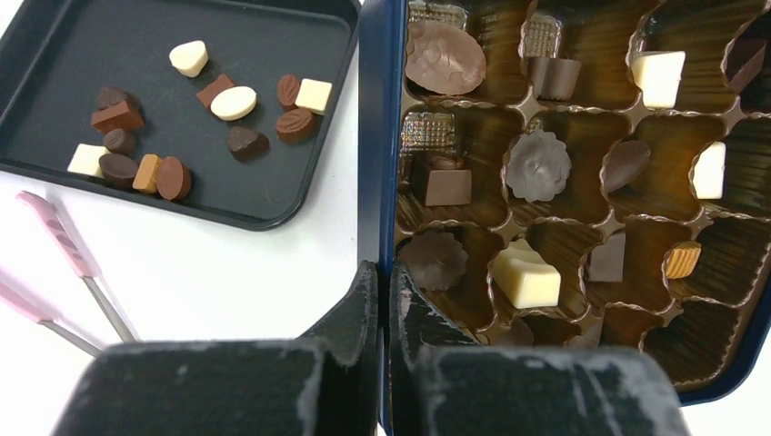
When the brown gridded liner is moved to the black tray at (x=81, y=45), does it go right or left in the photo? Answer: left
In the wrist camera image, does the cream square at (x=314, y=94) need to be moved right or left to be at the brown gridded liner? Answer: right
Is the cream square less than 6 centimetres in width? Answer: yes
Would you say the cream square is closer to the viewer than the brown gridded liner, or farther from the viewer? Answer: farther
